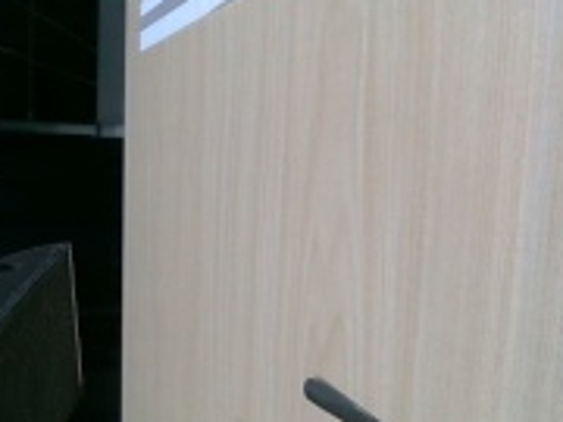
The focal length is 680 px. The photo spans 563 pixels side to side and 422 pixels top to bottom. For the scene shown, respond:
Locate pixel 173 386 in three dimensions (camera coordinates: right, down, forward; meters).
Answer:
(-0.075, 0.122, 0.466)

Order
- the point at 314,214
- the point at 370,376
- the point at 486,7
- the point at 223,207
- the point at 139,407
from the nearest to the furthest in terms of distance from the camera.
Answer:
the point at 486,7, the point at 370,376, the point at 314,214, the point at 223,207, the point at 139,407

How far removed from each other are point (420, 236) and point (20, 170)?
6.730ft

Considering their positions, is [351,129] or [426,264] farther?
[351,129]

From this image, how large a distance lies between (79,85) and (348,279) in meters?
2.009

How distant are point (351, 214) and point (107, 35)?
1983mm

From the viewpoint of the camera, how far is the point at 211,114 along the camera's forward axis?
397 mm

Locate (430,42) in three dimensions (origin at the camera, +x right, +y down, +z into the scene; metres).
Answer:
(0.047, -0.053, 0.219)

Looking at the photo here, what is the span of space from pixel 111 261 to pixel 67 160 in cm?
35.7

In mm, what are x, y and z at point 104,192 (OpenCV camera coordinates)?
(-572, -59, 2189)

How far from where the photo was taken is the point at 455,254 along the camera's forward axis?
207mm

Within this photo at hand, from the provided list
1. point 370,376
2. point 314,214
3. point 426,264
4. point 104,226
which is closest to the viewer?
point 426,264

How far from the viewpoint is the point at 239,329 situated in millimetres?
361

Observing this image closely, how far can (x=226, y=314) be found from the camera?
0.376 m

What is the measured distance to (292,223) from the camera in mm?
303

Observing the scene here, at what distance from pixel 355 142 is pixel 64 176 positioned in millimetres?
2010

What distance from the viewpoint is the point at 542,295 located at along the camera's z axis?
0.177 metres

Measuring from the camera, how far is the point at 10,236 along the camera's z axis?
211.1 centimetres

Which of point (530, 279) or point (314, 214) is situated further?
point (314, 214)

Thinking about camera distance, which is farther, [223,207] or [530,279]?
[223,207]

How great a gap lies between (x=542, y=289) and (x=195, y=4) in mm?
305

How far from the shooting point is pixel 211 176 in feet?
1.307

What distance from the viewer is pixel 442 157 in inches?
8.37
